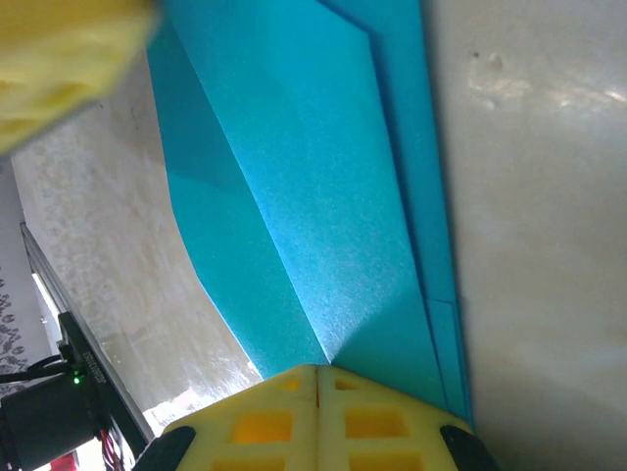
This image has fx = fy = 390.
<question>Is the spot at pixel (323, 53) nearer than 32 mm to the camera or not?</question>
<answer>no</answer>
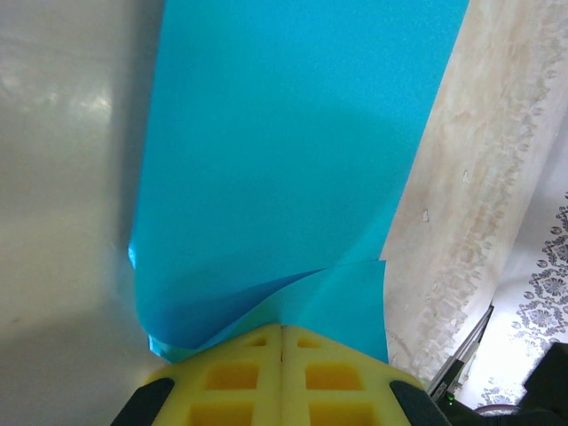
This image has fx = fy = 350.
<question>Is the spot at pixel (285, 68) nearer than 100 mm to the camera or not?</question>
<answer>yes</answer>
